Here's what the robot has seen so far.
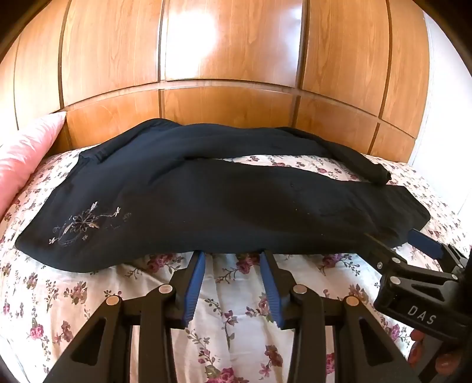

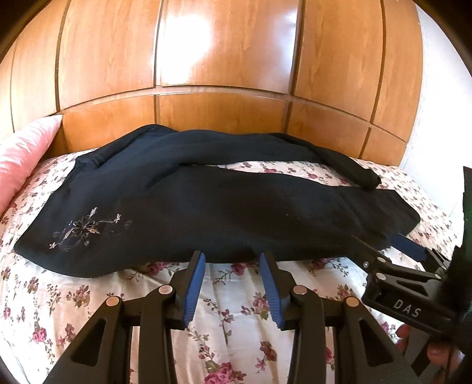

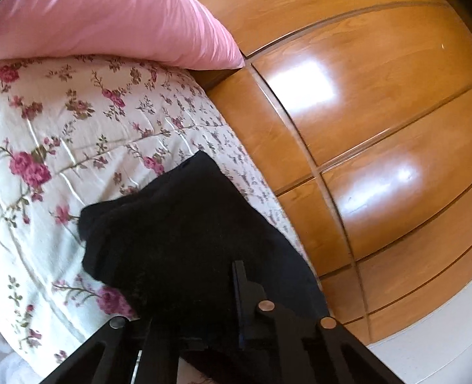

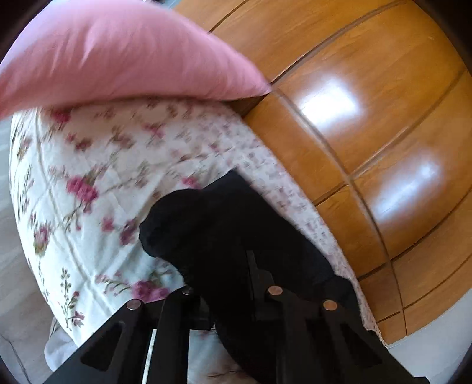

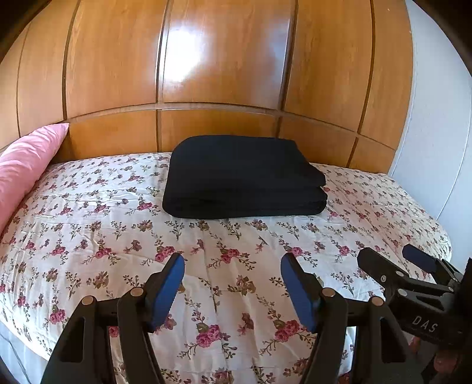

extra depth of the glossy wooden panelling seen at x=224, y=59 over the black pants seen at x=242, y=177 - 11.8 centimeters.
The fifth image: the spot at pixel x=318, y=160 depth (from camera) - 64.5 centimeters.
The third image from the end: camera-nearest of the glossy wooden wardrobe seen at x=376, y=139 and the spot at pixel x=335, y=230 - The glossy wooden wardrobe seen at x=376, y=139.
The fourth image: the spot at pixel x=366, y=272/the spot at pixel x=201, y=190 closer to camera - The spot at pixel x=201, y=190.
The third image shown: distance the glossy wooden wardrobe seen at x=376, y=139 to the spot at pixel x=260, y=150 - 36.7 centimeters.
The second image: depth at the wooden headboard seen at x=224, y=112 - 46.5 centimeters.
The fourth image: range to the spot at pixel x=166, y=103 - 24.9 centimeters.
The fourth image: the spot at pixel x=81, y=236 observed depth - 8.6 centimeters.
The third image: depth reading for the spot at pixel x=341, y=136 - 52.0 centimeters.
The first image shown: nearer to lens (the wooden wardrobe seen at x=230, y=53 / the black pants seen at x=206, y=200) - The black pants.
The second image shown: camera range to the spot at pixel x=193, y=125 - 47.7 centimeters.
